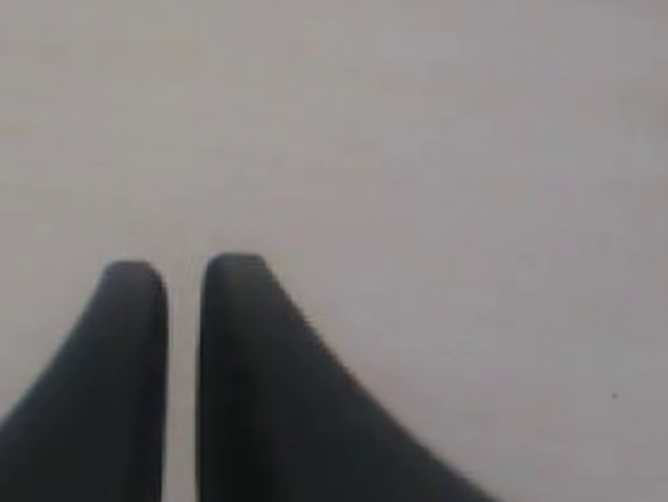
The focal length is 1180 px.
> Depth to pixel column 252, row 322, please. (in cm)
10.2 cm
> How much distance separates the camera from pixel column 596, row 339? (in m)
0.408 m
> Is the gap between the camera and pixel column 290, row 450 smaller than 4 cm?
no
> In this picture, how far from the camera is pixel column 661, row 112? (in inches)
20.6 in
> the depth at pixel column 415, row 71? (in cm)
52.7 cm
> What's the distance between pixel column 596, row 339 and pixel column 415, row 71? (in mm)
166 mm
